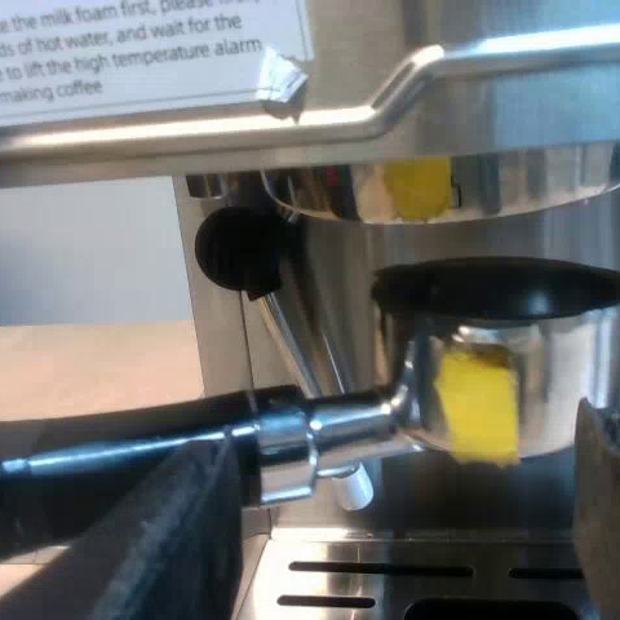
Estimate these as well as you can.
### how far away is the metal holder from the camera in this shot
In mm, please. Use a full sentence.
The distance between the lens and the metal holder is 181 millimetres.

### Determine whether the black knob is narrower than 15 millimetres. True or false?
false

### Of the printed label and the black knob, which lies nearer to the camera? Use a full sentence.
Checking the printed label against the black knob, the one with less depth is the printed label.

### Give me the range from the camera to the drip tray. In mm, please. Use a full sentence.
The drip tray has a depth from the camera of 289 millimetres.

